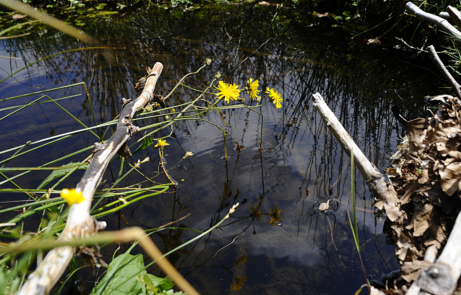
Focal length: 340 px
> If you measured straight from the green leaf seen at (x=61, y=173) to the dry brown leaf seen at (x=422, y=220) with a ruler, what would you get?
About 52.6cm
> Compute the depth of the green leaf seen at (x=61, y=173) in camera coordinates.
About 54.7cm
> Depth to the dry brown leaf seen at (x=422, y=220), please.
About 42.0cm
